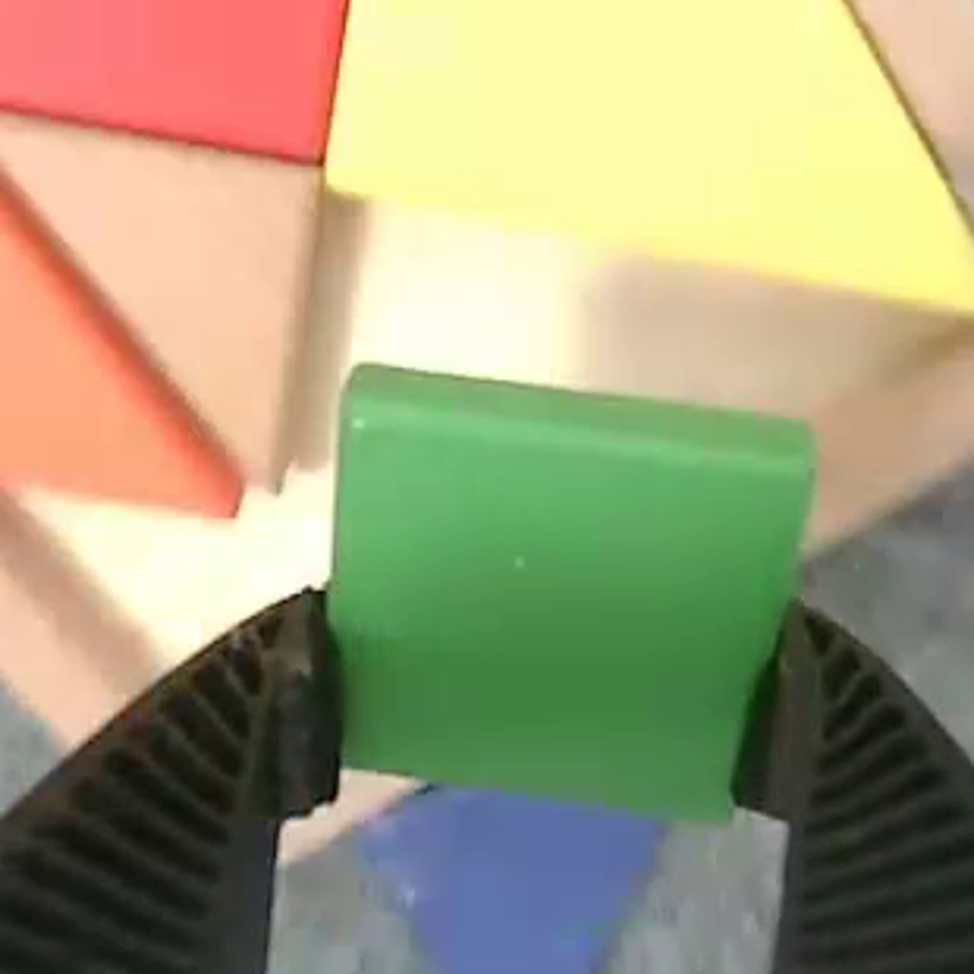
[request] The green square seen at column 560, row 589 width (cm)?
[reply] 3.6 centimetres
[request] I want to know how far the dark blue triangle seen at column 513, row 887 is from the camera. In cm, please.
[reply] 16.9 centimetres
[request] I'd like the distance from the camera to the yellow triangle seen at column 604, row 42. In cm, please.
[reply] 13.3 centimetres
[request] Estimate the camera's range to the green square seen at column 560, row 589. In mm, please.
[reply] 116 millimetres
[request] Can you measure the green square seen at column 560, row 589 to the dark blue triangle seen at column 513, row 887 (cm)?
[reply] 6.8 centimetres
